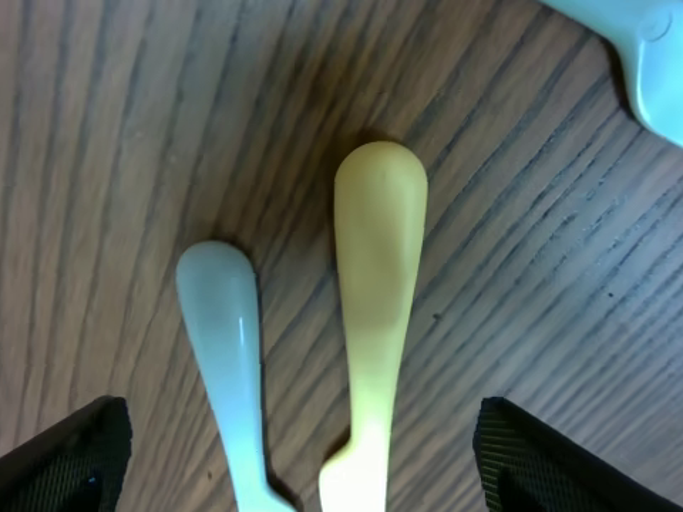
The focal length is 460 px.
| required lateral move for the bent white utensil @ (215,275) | Left. |
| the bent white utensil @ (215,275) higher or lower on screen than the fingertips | Higher. |
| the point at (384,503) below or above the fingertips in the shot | Below. |
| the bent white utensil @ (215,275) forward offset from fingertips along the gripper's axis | 4 cm. |
